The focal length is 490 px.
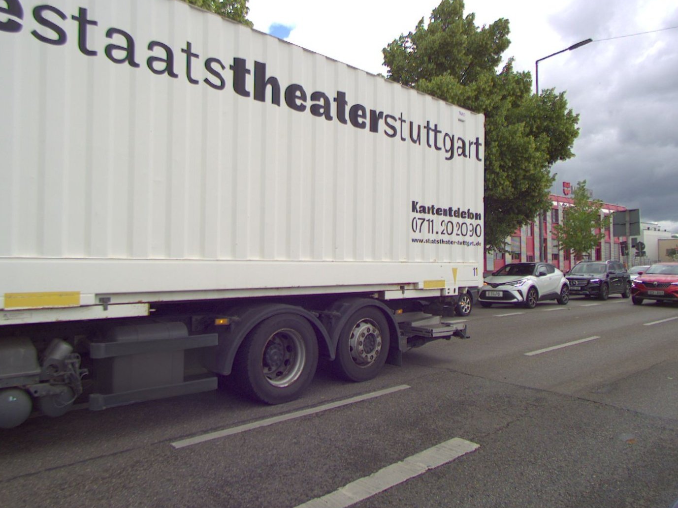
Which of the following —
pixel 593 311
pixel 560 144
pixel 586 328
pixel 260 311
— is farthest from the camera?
pixel 560 144

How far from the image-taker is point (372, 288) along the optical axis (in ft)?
19.9

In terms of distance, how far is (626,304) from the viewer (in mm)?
17447

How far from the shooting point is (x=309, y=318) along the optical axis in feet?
17.2

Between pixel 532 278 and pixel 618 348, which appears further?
pixel 532 278

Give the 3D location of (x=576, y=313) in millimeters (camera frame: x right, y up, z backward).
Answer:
(6487, -1567, -13911)

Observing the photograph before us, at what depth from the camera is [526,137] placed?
56.4 ft

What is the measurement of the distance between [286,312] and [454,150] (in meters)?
3.66

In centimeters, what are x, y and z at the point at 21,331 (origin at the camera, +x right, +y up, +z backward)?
(-275, -64, -405)

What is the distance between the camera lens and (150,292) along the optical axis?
412 cm

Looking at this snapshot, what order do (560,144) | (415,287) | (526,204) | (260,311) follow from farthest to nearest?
(526,204), (560,144), (415,287), (260,311)

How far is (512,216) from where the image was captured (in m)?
20.9

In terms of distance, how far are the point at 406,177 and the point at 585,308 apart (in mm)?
11801

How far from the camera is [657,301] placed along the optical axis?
1935cm

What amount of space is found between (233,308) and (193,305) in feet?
2.40

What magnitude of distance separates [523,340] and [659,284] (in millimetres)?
11493

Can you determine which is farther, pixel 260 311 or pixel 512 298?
pixel 512 298

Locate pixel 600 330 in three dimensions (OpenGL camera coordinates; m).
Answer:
(5.42, -1.52, -10.58)

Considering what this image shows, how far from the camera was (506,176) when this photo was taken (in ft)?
56.4

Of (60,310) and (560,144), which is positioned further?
(560,144)

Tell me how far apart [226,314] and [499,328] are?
7.30 m

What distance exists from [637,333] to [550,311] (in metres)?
4.27

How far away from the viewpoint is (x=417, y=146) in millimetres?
6586
